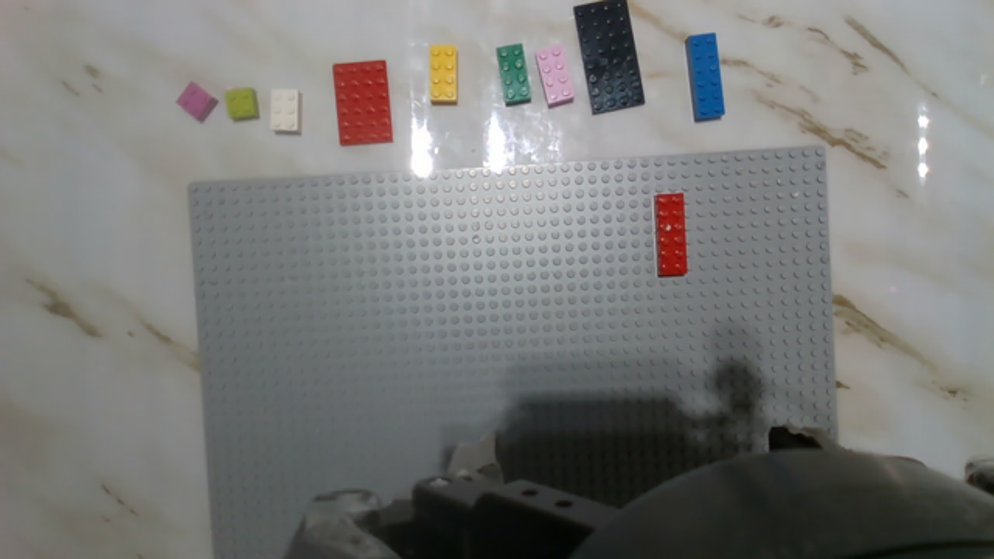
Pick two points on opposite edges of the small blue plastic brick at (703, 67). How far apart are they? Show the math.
Actual span ≈ 4.9 cm
Endpoints: (700, 34), (710, 120)
Span in the image = √((710 − 700)² + (120 − 34)²) = 87 px
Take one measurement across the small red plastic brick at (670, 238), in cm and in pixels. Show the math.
Actual span ≈ 4.8 cm
Endpoints: (669, 194), (672, 275)
Span in the image = √((672 − 669)² + (275 − 194)²) = 81 px
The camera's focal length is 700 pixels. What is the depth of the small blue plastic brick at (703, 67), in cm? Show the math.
Distance from the camera = focal length × actual span ÷ span in the image = 700 × 4.9 ÷ 87 = 39.4 cm
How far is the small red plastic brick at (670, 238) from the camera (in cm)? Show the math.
Distance from the camera = focal length × actual span ÷ span in the image = 700 × 4.8 ÷ 81 = 41.5 cm
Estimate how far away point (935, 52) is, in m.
0.415
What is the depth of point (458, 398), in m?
0.428
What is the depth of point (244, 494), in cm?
43.3
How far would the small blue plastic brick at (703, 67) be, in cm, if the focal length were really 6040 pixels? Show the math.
Distance from the camera = focal length × actual span ÷ span in the image = 6040 × 4.9 ÷ 87 = 340.2 cm
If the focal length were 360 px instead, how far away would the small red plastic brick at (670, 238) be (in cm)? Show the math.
Distance from the camera = focal length × actual span ÷ span in the image = 360 × 4.8 ÷ 81 = 21.3 cm
